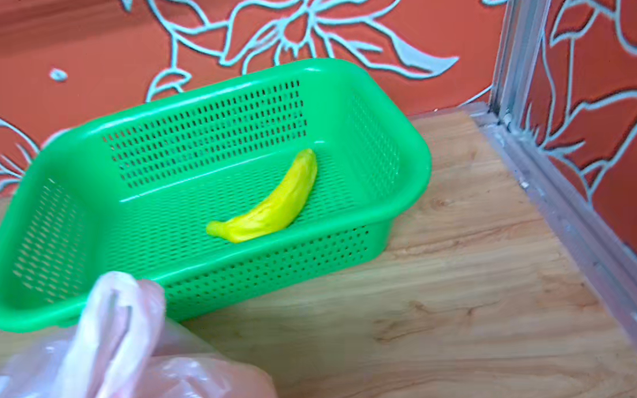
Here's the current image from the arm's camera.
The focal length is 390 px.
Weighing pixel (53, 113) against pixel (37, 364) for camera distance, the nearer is pixel (37, 364).
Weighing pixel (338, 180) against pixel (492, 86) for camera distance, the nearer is pixel (338, 180).
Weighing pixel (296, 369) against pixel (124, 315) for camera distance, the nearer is pixel (124, 315).
